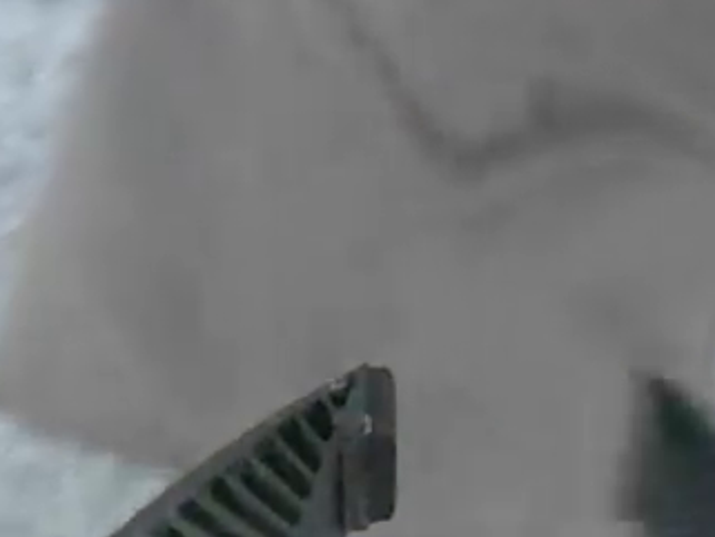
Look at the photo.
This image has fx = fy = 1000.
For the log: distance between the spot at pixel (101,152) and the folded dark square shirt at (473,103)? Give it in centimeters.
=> ~9.3 centimeters
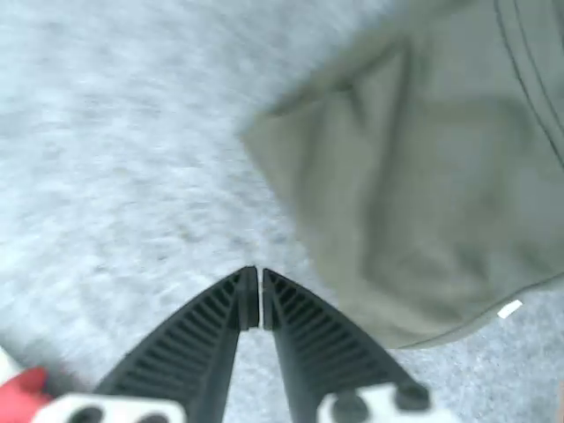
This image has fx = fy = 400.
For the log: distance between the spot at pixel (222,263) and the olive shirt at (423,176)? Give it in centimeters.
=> ~12.7 centimeters
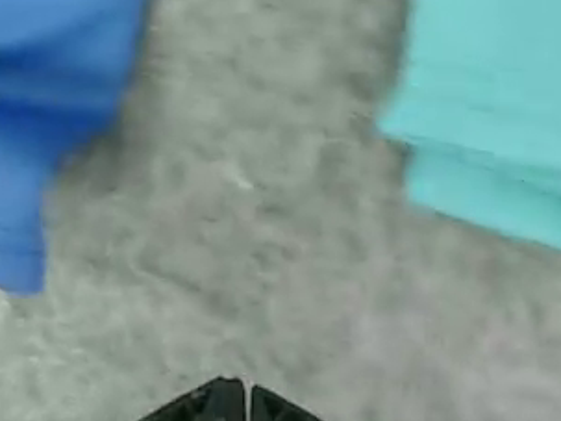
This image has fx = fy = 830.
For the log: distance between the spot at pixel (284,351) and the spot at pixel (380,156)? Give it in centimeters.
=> ~5.8 centimeters
